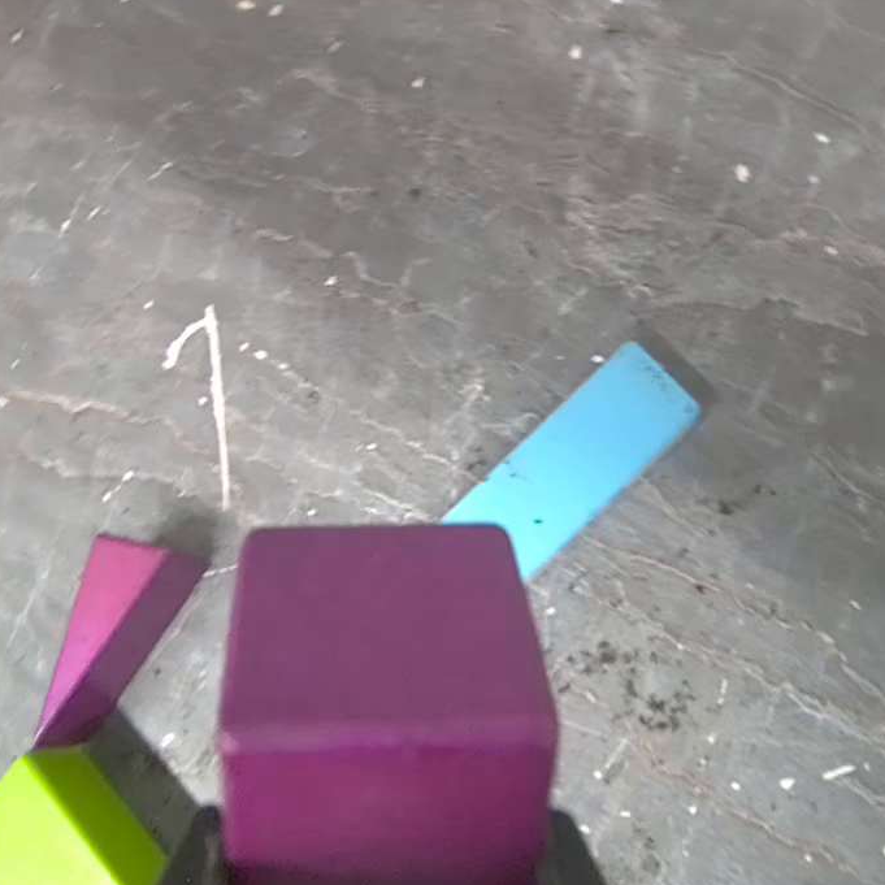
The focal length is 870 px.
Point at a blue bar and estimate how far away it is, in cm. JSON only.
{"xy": [581, 454], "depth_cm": 25.3}
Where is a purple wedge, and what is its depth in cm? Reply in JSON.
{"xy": [385, 718], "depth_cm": 7.5}
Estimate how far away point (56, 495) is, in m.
0.306
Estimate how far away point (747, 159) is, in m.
0.286
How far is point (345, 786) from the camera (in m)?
0.076
